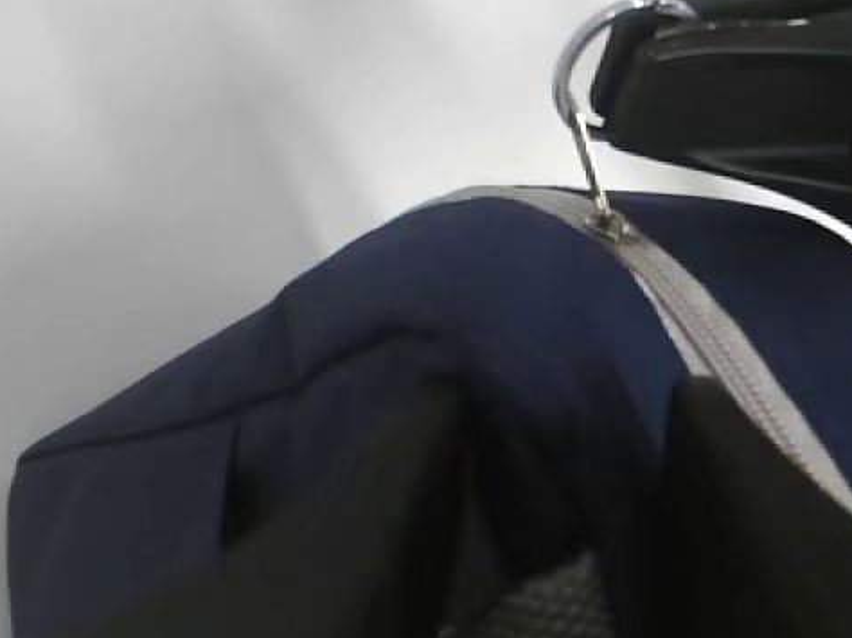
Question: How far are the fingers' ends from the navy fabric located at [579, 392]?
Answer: Distance is 1.7 cm.

